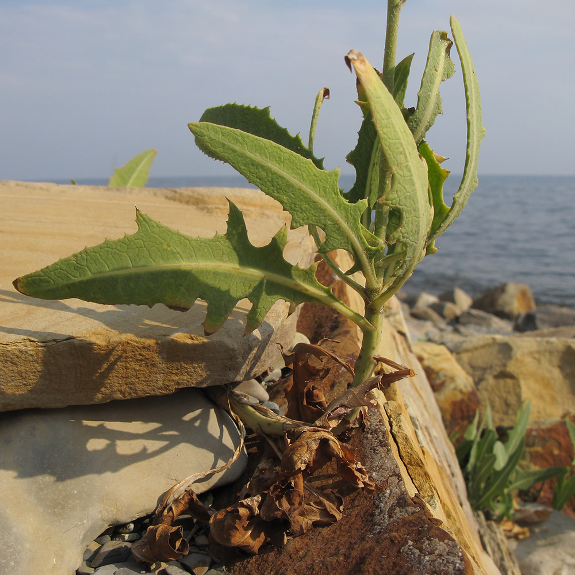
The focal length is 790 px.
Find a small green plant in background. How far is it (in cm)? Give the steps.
Position in the image: (498, 464)
Edges: (487, 406), (503, 516)
Apparent size = sqrt((503 - 487)^2 + (516 - 406)^2) = 111 px
Real size: about 23.1 cm
Distance = focal length * real size / apparent size = 790 * 23.1 / 111 = 164.4 cm
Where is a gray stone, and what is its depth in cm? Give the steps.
Position in the image: (506, 300)
Edges: (473, 303), (533, 298)
Apparent size = sqrt((533 - 473)^2 + (303 - 298)^2) = 60 px
Real size: about 37.5 cm
Distance = focal length * real size / apparent size = 790 * 37.5 / 60 = 493.8 cm
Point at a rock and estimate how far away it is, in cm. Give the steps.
Position in the image: (448, 385)
Edges: (428, 341), (467, 425)
Apparent size = sqrt((467 - 428)^2 + (425 - 341)^2) = 93 px
Real size: about 23.1 cm
Distance = focal length * real size / apparent size = 790 * 23.1 / 93 = 196.2 cm
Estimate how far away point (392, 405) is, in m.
1.053
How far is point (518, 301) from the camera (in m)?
4.862
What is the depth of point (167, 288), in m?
0.890
